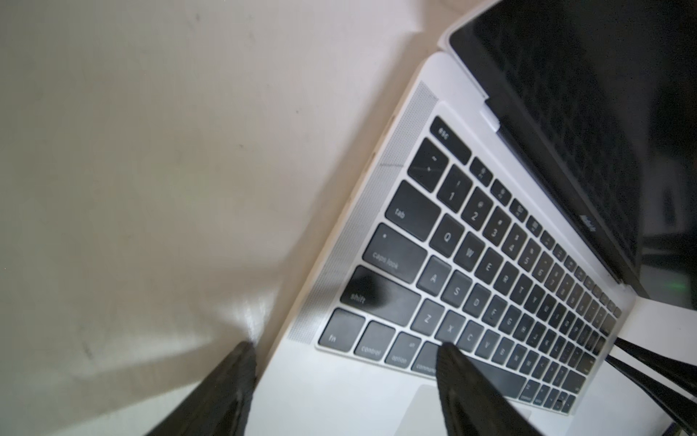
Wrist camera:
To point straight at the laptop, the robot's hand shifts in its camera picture up.
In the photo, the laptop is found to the right of the gripper.
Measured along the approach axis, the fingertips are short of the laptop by 44 millimeters.
